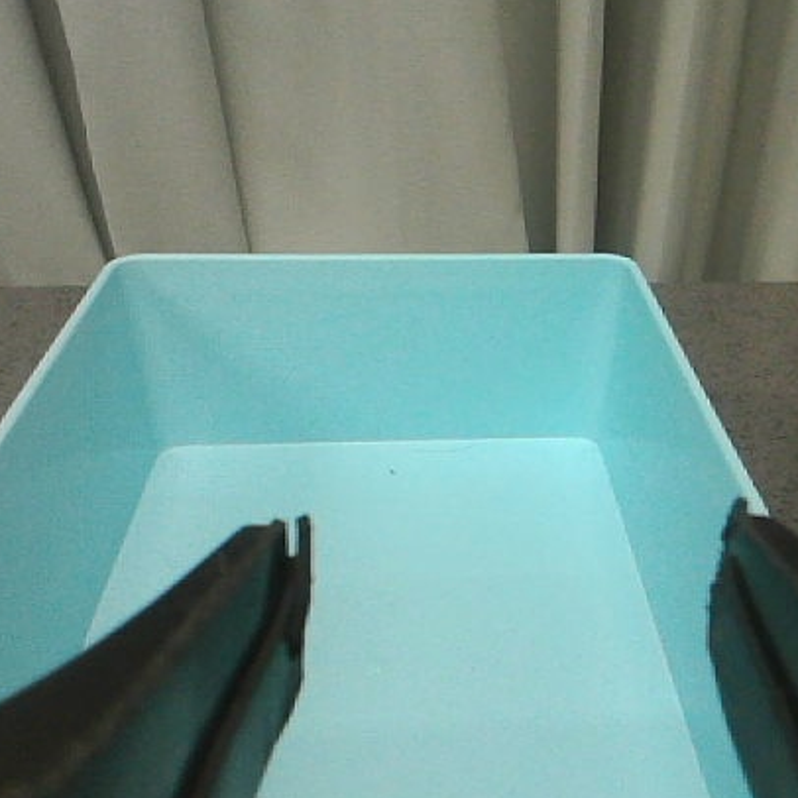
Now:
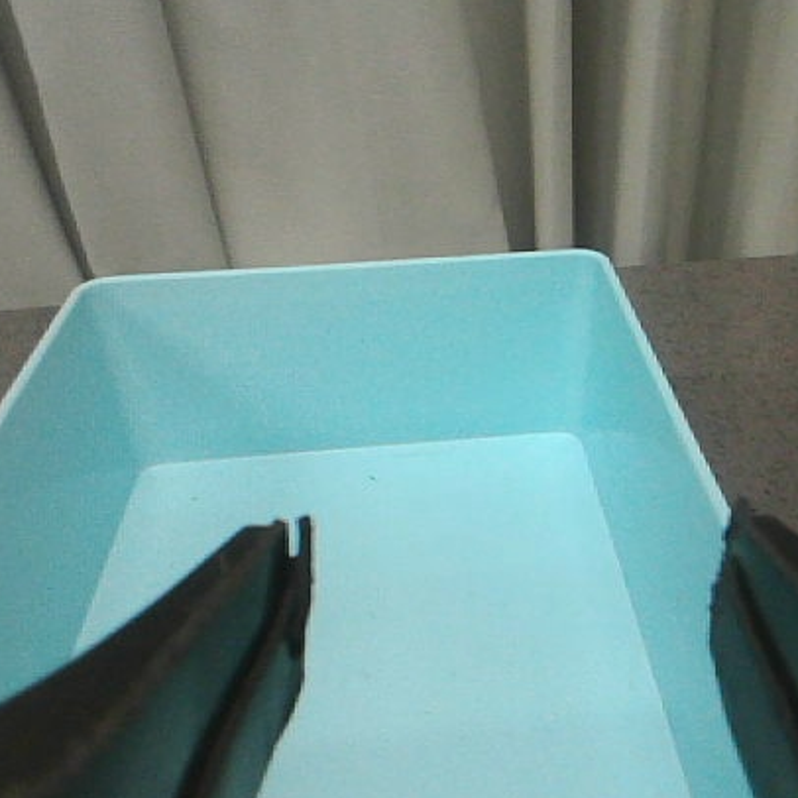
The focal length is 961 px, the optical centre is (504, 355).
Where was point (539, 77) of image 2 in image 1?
[572, 87]
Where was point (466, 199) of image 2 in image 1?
[491, 203]
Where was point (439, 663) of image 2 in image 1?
[450, 661]
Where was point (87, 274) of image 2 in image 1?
[109, 253]
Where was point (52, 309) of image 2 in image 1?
[73, 287]
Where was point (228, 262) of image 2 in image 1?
[251, 249]
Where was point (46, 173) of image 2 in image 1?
[75, 152]
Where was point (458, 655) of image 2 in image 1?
[470, 654]
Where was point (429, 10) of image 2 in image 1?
[468, 14]
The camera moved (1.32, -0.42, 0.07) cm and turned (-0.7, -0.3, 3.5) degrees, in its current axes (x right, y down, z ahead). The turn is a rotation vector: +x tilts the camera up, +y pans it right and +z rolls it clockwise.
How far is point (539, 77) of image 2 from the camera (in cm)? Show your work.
Match in image 1: (572, 87)
Lens distortion: small
Corrected for the turn = (572, 87) rotated by (0.7, 0.3, -3.5) degrees = (560, 70)
Parallax in x = 560 - 539 = 21 px
Pixels from centre = 560 - 504 = 56 px
Depth = (focal length * move right - pixels from centre * move ahead) / parallax = (961 * 1.32 - 56 * 0.07) / 21 = (1268.52 - 3.92) / 21 = 1264.6 / 21 = 60.2 cm
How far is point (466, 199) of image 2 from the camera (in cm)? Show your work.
Match in image 1: (491, 203)
Lens distortion: small
Corrected for the turn = (491, 203) rotated by (0.7, 0.3, -3.5) degrees = (486, 192)
Parallax in x = 486 - 466 = 20 px
Pixels from centre = 486 - 504 = -18 px
Depth = (focal length * move right - pixels from centre * move ahead) / parallax = (961 * 1.32 - (-18) * 0.07) / 20 = (1268.52 - (-1.26)) / 20 = 1269.78 / 20 = 63.5 cm
